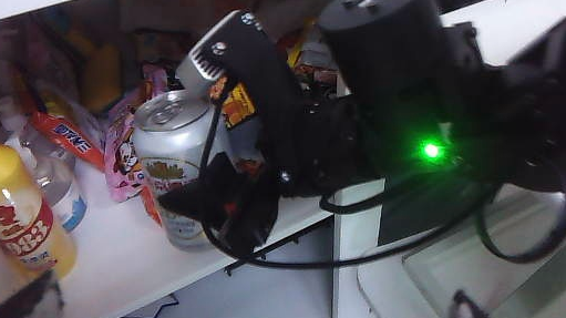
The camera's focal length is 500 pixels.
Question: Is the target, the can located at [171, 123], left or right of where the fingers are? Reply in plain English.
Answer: From what I can see, left.

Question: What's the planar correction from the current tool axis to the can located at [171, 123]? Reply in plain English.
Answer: Move 3.0 inches left and 3.9 inches down.

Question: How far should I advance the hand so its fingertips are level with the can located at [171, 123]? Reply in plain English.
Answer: Something like 8.7 inches.

